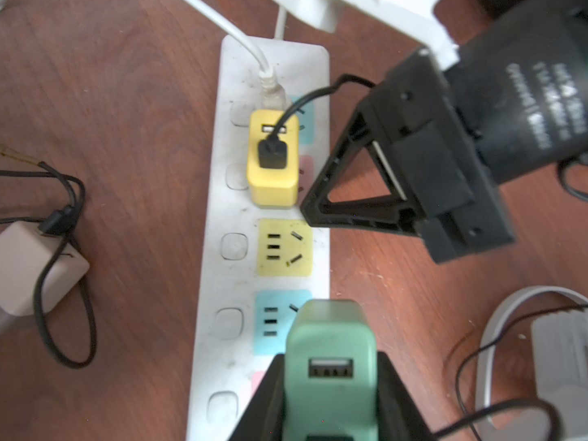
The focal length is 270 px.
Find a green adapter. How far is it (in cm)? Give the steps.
Pixel: (331, 340)
Endpoints: (284, 371), (377, 371)
Span in the image = 377 - 284 = 93 px
Physical span ≈ 2.5 cm
Depth = focal length * physical span / span in the image = 270 * 2.5 / 93 = 7.3 cm
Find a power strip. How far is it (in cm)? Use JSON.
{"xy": [253, 284], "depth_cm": 16.2}
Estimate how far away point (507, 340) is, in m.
0.21
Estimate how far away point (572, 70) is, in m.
0.08
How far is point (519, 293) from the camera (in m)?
0.22
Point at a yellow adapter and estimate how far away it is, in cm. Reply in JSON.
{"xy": [271, 183], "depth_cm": 13.9}
